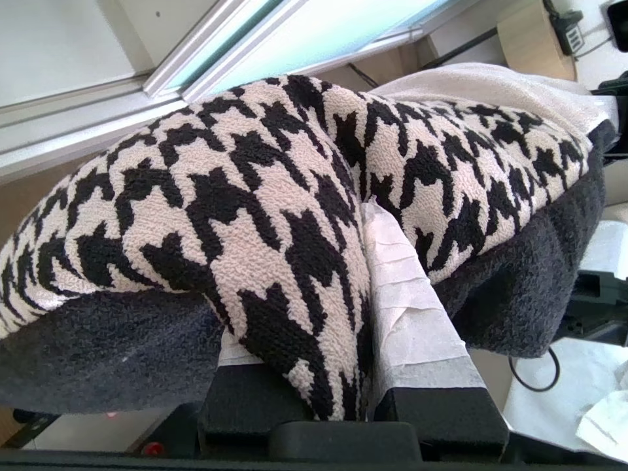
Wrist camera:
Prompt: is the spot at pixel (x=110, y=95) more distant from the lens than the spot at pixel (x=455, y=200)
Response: yes

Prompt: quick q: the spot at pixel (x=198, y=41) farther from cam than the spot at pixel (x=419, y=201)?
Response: yes

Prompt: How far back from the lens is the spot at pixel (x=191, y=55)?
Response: 76.5 centimetres

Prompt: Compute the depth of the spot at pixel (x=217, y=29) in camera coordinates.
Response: 70.6 centimetres

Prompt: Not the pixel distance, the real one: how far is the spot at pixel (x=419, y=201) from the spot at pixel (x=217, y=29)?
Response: 67.2 centimetres

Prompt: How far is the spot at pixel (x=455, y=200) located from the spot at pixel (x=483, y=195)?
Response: 1.6 centimetres

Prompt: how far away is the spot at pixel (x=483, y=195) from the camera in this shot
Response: 16.8 centimetres

